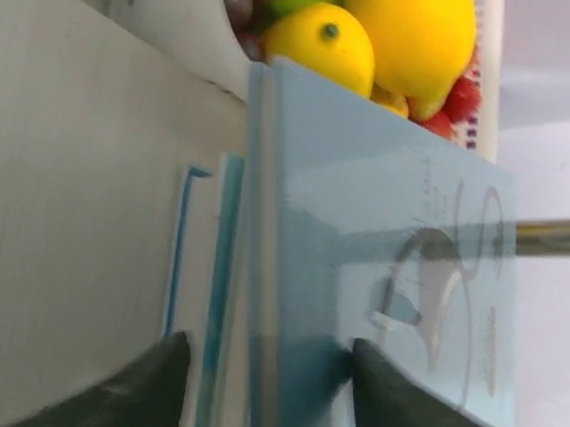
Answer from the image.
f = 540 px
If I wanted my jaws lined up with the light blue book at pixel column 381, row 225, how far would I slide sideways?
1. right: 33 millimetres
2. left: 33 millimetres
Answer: 1
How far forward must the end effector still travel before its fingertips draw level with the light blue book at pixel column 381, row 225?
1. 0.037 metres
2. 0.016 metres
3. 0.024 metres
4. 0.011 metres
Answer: 1
